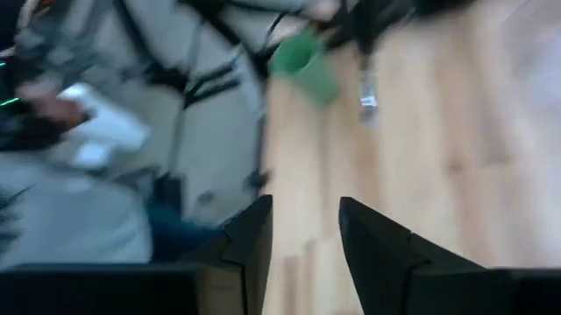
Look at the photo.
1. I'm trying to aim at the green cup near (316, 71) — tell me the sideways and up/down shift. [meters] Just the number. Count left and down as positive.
[-0.047, -0.027]
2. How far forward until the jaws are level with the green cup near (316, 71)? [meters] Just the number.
0.391
